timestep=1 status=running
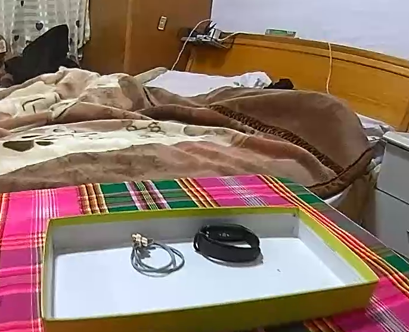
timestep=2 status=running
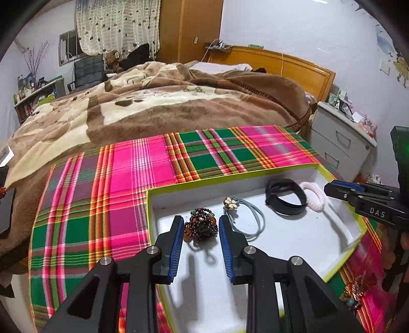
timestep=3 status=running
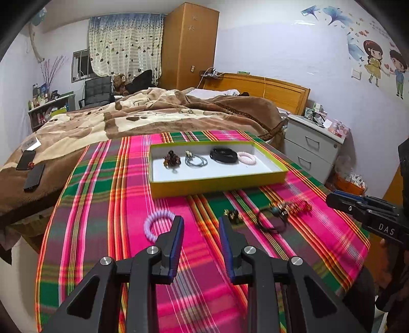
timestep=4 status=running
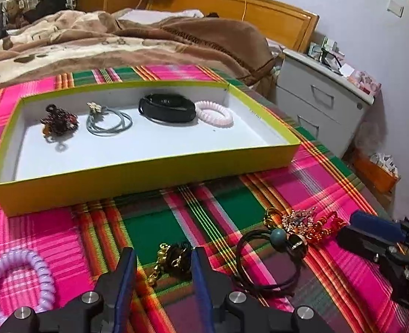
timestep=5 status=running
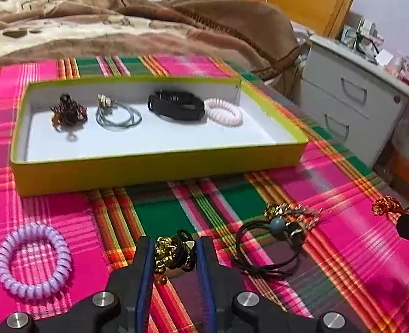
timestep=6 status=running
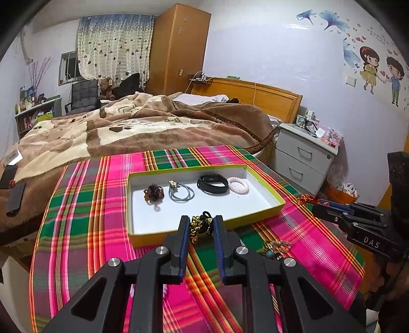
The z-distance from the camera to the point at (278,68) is 1.09 m.
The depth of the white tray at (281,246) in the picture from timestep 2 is 0.15 m.
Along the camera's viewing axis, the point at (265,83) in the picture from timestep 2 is 0.72 m out.
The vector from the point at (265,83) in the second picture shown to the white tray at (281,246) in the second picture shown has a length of 0.88 m.
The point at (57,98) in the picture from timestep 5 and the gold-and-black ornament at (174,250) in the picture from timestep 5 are 0.25 m apart.
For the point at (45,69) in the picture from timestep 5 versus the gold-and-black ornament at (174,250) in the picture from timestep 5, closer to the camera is the gold-and-black ornament at (174,250) in the picture from timestep 5.
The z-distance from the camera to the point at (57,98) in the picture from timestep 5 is 0.29 m.
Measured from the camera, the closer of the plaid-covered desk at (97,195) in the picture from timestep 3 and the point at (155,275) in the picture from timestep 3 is the point at (155,275) in the picture from timestep 3.
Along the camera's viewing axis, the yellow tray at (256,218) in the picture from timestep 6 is 0.26 m out.
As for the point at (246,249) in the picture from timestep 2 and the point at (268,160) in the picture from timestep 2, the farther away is the point at (268,160) in the picture from timestep 2.
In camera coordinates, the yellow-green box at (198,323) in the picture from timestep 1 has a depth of 0.24 m.
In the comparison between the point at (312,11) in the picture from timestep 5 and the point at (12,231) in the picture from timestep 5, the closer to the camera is the point at (12,231) in the picture from timestep 5.
